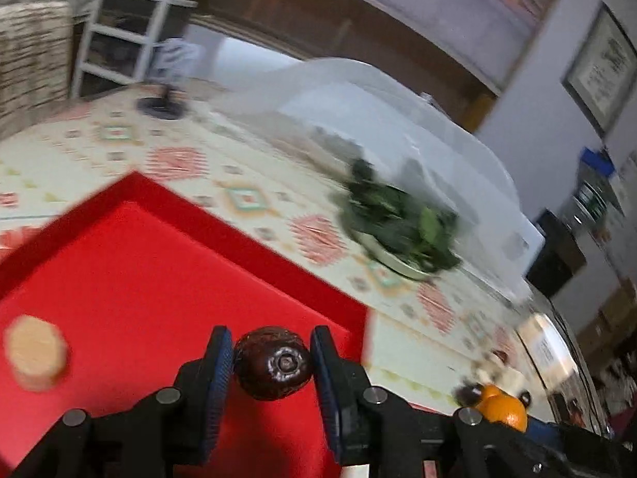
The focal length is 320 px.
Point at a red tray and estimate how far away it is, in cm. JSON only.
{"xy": [136, 274], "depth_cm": 21.4}
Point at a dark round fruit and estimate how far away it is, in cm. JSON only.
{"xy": [274, 363], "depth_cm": 10.1}
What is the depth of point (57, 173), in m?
0.247
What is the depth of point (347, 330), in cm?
26.4
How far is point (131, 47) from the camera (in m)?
1.063
